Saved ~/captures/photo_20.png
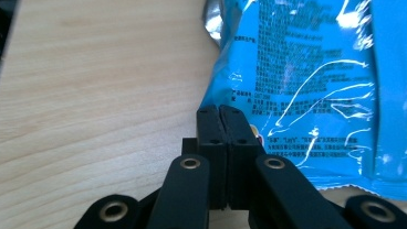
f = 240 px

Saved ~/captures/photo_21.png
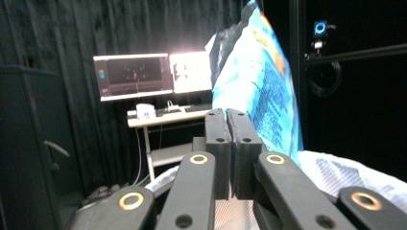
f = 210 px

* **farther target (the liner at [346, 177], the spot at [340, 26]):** The spot at [340, 26].
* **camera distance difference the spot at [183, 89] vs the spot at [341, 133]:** 53.8 centimeters.
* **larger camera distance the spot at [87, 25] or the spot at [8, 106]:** The spot at [87, 25].
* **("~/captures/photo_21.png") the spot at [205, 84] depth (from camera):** 185.6 centimeters.
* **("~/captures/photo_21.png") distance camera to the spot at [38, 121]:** 113.3 centimeters.
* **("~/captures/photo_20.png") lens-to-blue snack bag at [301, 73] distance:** 13.1 centimeters.
